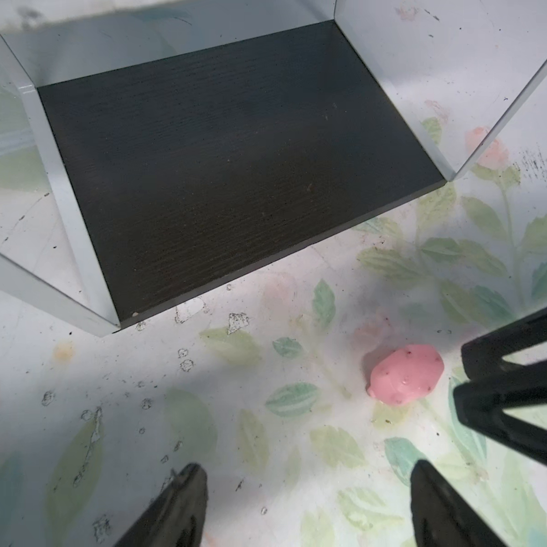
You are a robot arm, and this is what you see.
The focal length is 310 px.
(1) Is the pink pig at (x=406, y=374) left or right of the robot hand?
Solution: right
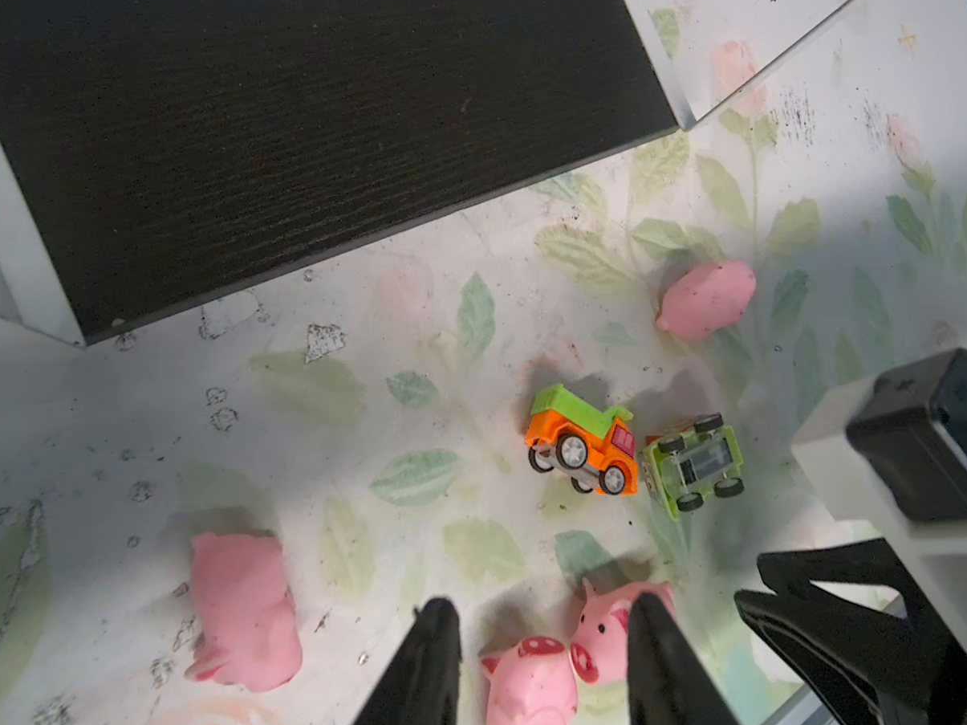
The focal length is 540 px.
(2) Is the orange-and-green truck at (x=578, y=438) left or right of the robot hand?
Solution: right
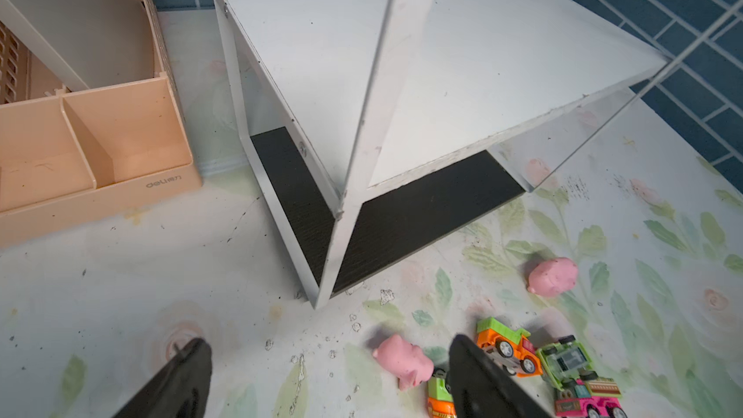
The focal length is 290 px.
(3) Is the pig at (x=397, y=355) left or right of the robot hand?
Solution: right
